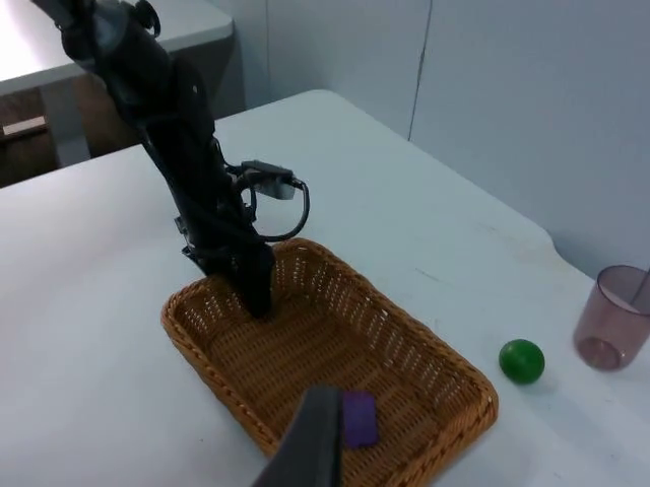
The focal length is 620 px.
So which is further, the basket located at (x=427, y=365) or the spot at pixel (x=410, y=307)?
spot at pixel (x=410, y=307)
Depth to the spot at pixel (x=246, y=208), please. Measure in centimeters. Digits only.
60.9
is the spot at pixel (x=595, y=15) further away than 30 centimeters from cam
yes
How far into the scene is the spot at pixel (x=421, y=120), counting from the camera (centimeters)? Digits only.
95.3
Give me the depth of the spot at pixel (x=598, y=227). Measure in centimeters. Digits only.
77.2
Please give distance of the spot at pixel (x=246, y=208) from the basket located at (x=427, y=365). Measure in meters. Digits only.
0.233
